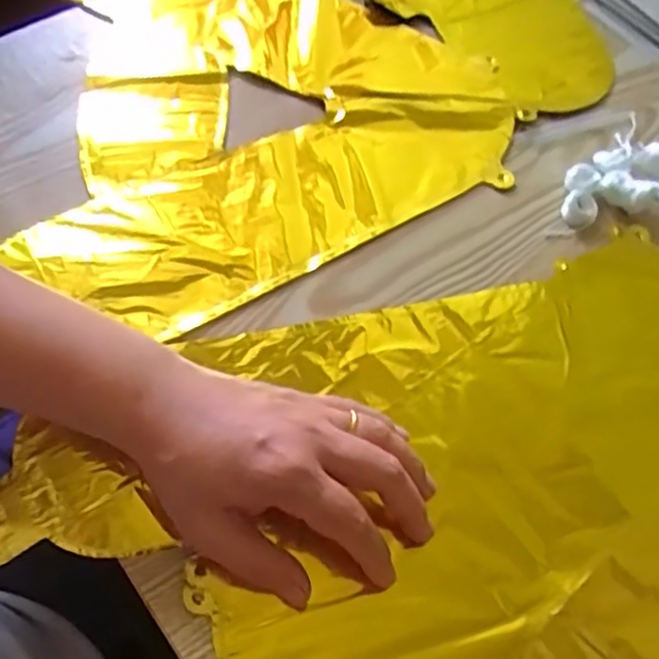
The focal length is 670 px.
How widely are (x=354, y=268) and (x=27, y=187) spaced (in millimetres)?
208

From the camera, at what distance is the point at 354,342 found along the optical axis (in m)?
0.38

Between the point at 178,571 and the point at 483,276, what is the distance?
24.8cm

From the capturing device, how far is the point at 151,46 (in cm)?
48.7

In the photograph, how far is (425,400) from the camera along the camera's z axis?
37.3 centimetres

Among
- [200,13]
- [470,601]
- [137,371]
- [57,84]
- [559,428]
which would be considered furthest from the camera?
[200,13]

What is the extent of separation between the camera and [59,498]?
1.034 feet

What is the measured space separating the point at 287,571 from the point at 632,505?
0.18 m

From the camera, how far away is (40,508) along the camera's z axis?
12.32 inches

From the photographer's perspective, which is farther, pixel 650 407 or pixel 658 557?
pixel 650 407

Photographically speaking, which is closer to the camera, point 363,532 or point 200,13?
point 363,532

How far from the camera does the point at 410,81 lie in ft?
1.61

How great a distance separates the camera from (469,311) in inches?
15.91

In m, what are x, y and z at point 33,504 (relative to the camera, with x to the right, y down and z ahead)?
(-0.148, 0.087, 0.314)

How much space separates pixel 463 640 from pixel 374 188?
0.884 ft

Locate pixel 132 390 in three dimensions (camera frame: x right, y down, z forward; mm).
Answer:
(-88, 27, 285)

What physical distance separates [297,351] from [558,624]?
7.42 inches

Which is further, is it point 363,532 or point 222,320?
point 222,320

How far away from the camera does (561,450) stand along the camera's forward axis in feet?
1.21

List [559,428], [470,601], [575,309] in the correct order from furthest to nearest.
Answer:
[575,309], [559,428], [470,601]

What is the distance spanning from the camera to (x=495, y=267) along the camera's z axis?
0.42m

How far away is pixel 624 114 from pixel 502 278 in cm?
17.9

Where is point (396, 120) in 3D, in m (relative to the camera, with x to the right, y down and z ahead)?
(0.043, -0.142, 0.474)
